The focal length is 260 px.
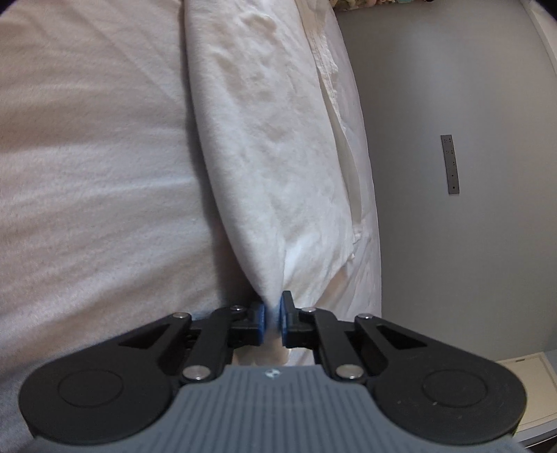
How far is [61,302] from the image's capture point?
2.17 inches

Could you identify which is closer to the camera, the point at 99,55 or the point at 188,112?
the point at 99,55

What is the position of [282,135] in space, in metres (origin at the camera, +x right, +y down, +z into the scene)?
(0.006, -0.072, 0.179)

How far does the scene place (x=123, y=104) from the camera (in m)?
0.076

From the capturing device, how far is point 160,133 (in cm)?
9.4

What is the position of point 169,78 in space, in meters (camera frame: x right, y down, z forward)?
(-0.048, -0.071, 0.096)

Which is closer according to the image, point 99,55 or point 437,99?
point 99,55

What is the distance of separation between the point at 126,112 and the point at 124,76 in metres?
0.016

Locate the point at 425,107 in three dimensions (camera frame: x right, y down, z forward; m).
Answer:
(1.092, -0.912, 1.479)

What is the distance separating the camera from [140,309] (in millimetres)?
81

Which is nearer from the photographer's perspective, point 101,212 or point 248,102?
point 101,212

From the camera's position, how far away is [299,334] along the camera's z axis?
0.297 feet

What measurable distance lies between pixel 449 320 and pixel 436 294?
0.924 ft

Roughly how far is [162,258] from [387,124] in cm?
192.7

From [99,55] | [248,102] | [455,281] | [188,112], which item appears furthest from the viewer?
[455,281]

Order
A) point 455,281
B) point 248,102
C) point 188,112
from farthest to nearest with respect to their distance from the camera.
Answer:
1. point 455,281
2. point 248,102
3. point 188,112

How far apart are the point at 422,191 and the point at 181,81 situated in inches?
74.27

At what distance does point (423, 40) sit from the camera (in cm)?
132.8

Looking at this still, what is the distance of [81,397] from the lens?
0.038 meters

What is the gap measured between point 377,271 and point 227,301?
88.5cm

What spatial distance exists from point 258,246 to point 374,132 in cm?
186.4

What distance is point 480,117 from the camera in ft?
4.285

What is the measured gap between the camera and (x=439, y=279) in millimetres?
1658
